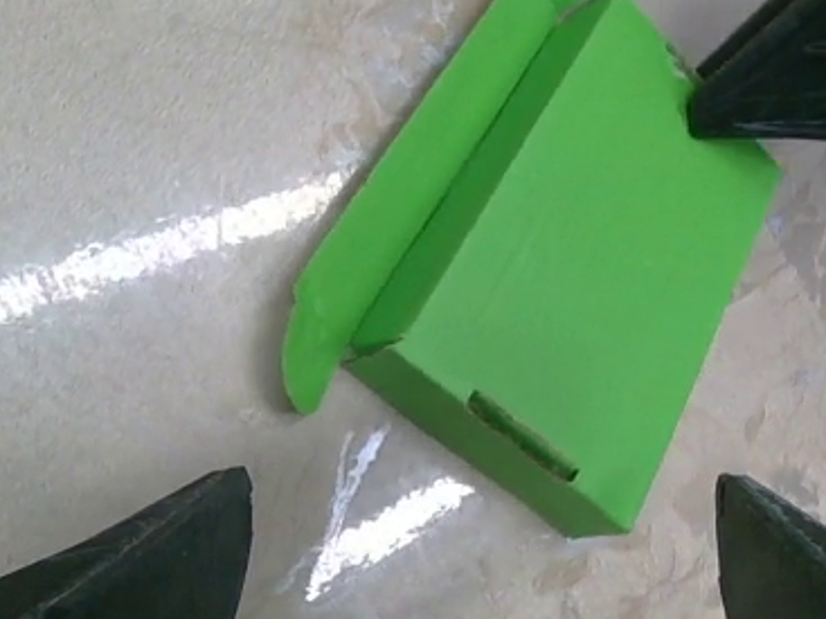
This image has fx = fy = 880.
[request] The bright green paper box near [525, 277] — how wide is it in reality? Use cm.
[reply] 10.1 centimetres
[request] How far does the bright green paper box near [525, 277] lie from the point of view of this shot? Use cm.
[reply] 21.1 centimetres
